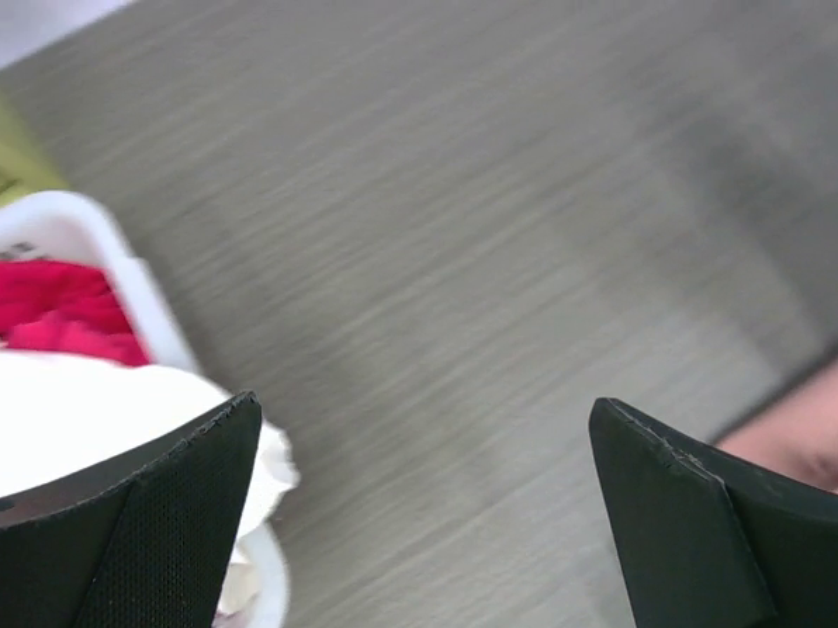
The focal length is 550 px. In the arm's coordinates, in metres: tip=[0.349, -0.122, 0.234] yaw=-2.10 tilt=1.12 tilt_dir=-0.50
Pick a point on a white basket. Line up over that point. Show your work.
White basket: pixel (58, 225)
Where the gripper would land: (451, 447)
Error right in the image: about -0.207 m
Error up in the image: about 0.113 m
Image right, in the arm's axes = (cos(yaw), sin(yaw)) = (cos(-2.10), sin(-2.10)) = (-0.505, -0.863)
Image up, in the arm's axes = (-sin(yaw), cos(yaw)) = (0.863, -0.505)
Move = error right * image right + error up * image up = -0.207 * (-0.505, -0.863) + 0.113 * (0.863, -0.505) = (0.202, 0.122) m
New position = tip + move = (0.349, -0.122) + (0.202, 0.122) = (0.551, 0.000) m
Length of the move = sqrt(0.202^2 + 0.122^2) = 0.236 m
Already lined up (within 0.02 m)? 0.236 >= 0.02, so no
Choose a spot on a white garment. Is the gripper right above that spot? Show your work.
White garment: pixel (71, 413)
Where the gripper would land: (451, 447)
Error right in the image: about -0.166 m
Error up in the image: about 0.009 m
Image right, in the arm's axes = (cos(yaw), sin(yaw)) = (cos(-2.10), sin(-2.10)) = (-0.505, -0.863)
Image up, in the arm's axes = (-sin(yaw), cos(yaw)) = (0.863, -0.505)
Move = error right * image right + error up * image up = -0.166 * (-0.505, -0.863) + 0.009 * (0.863, -0.505) = (0.092, 0.139) m
New position = tip + move = (0.349, -0.122) + (0.092, 0.139) = (0.441, 0.017) m
Length of the move = sqrt(0.092^2 + 0.139^2) = 0.167 m
Lined up (within 0.02 m)? 0.167 >= 0.02, so no
